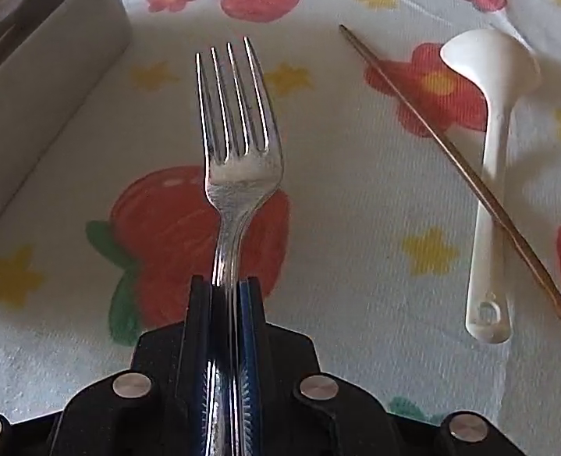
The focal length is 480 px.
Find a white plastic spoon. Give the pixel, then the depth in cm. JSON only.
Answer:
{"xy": [495, 131], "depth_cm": 18.9}

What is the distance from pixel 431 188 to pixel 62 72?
18.1 cm

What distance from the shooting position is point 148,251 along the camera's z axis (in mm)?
183

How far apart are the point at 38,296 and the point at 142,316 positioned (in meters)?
0.047

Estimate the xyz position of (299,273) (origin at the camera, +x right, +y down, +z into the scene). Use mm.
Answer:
(7, 16, 174)

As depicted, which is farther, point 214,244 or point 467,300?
point 214,244

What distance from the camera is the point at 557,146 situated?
0.195m

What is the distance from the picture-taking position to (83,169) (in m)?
0.209

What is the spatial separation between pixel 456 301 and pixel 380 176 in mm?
61

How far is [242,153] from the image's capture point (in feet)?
0.501

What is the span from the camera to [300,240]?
181mm

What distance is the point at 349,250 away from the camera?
17.7 centimetres

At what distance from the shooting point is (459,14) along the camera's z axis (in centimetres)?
25.3

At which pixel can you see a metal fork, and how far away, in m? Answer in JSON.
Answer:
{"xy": [235, 131], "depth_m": 0.157}

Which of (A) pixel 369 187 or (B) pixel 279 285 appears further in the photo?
(A) pixel 369 187

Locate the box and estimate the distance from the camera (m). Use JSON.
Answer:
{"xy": [40, 84], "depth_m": 0.198}

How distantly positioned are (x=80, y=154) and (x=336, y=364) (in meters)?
0.151

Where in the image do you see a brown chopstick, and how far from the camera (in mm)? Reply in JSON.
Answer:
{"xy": [485, 191], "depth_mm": 182}

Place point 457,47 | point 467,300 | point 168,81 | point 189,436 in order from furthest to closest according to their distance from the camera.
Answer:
1. point 168,81
2. point 457,47
3. point 467,300
4. point 189,436

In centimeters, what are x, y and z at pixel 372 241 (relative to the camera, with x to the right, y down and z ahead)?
(3.4, 0.5, 17.8)

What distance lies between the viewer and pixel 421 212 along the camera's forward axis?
0.183m
